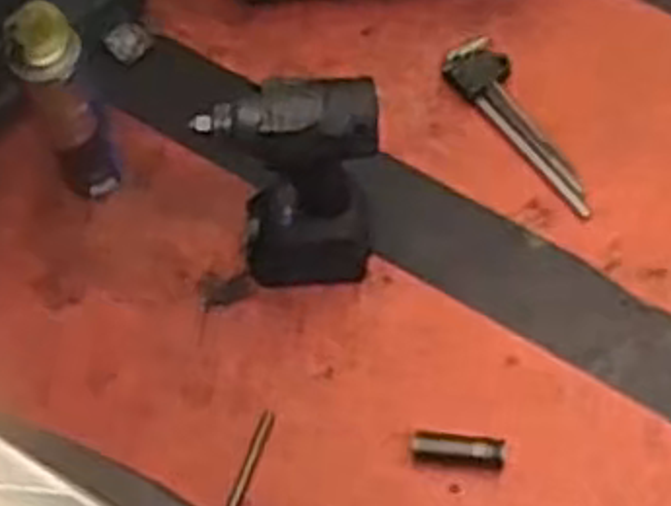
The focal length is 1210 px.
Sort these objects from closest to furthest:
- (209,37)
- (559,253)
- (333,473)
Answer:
1. (333,473)
2. (559,253)
3. (209,37)

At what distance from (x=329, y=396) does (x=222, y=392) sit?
0.316 feet

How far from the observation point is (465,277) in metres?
1.156

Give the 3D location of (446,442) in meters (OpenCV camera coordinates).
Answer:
(0.095, 0.163, 1.046)

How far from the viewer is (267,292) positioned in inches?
45.02

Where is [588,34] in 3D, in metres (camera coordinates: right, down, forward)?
(0.262, -0.227, 1.257)

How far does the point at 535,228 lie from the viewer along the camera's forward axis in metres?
1.166

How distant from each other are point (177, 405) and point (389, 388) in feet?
0.623

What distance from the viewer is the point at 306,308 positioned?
1.131m

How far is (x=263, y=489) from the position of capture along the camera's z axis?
1.035 metres

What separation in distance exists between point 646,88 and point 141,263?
53.1 centimetres

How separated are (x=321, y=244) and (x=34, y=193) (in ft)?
1.003

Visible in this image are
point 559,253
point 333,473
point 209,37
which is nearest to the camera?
point 333,473

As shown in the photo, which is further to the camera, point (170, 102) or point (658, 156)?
point (170, 102)

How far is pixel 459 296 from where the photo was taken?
115.0 cm

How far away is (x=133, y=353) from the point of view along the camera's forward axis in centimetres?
111.1

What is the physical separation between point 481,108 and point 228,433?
42.1cm

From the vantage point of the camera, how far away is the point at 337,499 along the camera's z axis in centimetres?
103.4

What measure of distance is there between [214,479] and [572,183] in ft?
1.461

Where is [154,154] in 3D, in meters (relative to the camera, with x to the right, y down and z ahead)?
(-0.181, -0.098, 1.215)

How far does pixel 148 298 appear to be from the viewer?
114.2 cm

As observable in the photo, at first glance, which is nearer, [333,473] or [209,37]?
[333,473]

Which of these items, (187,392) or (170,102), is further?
(170,102)
